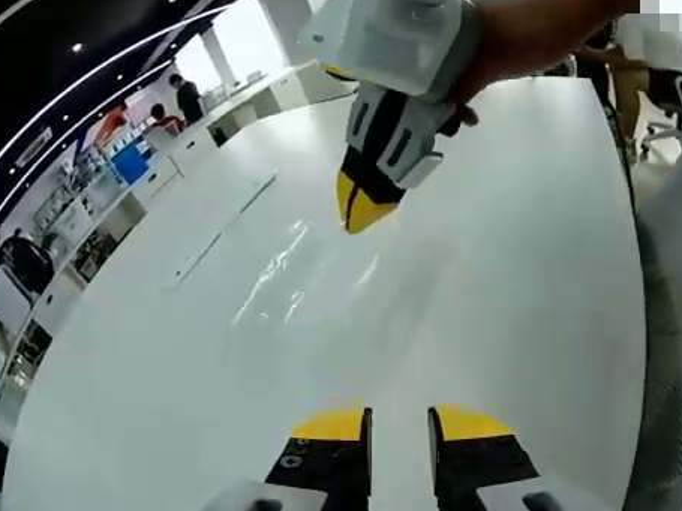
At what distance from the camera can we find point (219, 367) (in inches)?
12.16

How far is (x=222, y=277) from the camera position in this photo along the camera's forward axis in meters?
0.434

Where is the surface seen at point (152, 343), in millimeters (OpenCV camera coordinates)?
(-287, 125, 399)

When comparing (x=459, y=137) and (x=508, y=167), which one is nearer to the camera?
(x=508, y=167)

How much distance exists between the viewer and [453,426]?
3.31 inches

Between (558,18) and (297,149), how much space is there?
654 mm

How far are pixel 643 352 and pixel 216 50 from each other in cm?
674.1

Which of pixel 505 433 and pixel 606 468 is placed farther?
pixel 606 468

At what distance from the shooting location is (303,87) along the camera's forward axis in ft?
12.056

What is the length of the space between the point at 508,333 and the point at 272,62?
219.88 inches

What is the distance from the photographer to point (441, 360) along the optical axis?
21.8 centimetres

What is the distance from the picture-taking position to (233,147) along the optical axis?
1089 mm

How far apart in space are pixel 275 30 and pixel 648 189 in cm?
497.1

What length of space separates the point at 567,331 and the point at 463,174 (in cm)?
25.3

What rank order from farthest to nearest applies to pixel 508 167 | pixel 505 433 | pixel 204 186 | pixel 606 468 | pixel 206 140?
pixel 206 140 → pixel 204 186 → pixel 508 167 → pixel 606 468 → pixel 505 433

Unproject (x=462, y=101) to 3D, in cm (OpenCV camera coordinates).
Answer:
(7.1, -9.6, 16.8)

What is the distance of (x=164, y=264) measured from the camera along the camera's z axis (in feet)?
1.900

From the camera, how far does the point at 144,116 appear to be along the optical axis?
174.23 inches

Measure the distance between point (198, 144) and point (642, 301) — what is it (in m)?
2.820

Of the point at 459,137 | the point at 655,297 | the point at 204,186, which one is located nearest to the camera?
the point at 655,297

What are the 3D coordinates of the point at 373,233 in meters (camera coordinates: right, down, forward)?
(0.037, -0.026, 0.362)

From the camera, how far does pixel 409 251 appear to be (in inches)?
12.46

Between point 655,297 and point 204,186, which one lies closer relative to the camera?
point 655,297
